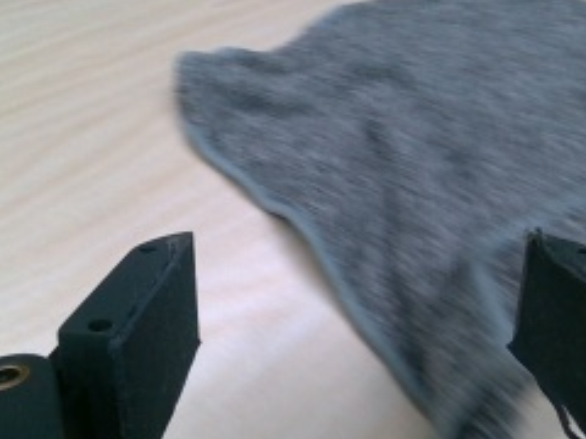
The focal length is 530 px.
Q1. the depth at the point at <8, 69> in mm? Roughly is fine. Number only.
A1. 285

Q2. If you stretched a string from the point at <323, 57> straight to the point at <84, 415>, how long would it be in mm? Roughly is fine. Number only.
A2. 251

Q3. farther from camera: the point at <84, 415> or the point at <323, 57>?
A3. point at <323, 57>

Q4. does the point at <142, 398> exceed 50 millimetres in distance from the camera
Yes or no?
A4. Yes.

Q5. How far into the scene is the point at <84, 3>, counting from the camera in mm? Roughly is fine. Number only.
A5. 325

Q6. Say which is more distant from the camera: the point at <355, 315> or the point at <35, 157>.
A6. point at <35, 157>

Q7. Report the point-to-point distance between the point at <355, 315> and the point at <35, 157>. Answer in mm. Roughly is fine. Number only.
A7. 162

